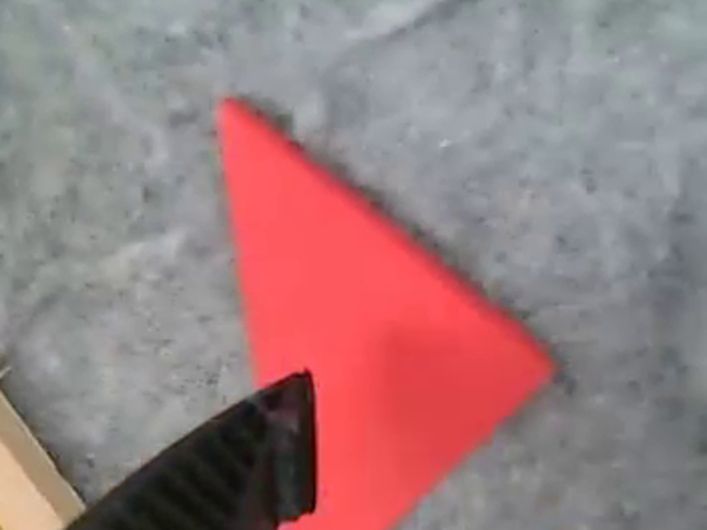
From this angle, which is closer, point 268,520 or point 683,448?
point 268,520

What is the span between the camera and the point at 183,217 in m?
0.147

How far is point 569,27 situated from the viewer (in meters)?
0.140

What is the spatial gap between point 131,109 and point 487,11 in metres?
0.057

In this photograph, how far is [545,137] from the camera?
0.147m

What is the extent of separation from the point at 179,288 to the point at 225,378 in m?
0.019

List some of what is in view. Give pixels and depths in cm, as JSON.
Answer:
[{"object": "red triangle", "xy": [362, 350], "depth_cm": 15.7}]

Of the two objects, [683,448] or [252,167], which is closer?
[252,167]

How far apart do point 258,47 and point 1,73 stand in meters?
0.038

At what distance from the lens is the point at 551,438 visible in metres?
0.171

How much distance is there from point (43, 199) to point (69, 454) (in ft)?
0.159

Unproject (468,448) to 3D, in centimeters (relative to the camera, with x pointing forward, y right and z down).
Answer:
(16.5, 2.1, 3.3)

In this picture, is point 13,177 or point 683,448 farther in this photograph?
point 683,448

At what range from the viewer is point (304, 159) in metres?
0.144

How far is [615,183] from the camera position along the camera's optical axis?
0.495 feet

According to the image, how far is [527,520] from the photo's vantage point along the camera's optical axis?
0.178 m

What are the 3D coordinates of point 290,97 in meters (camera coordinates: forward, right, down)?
(0.141, -0.010, -0.026)

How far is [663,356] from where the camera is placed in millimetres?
165
